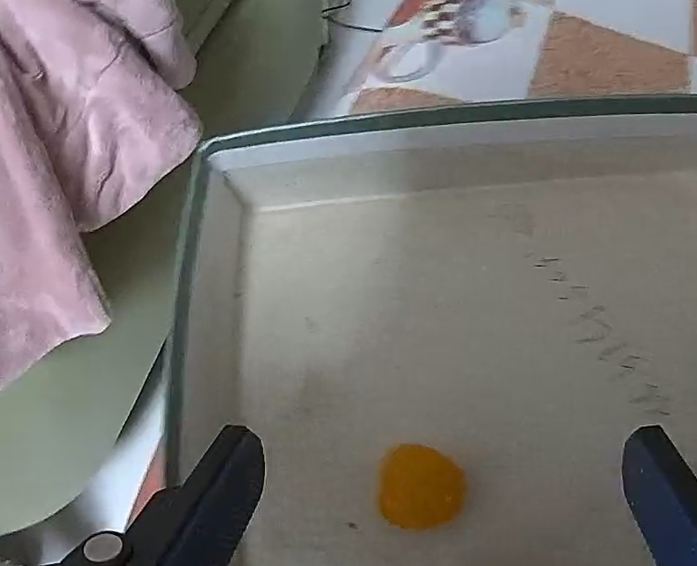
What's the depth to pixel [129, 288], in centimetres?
Close to 57.9 centimetres.
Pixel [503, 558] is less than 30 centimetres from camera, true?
yes
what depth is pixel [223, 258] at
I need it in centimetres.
16.9 centimetres from the camera.
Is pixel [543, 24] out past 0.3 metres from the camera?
no
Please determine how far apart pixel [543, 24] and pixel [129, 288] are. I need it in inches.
About 19.7 inches.
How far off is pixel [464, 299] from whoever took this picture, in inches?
I'd estimate 6.3 inches.
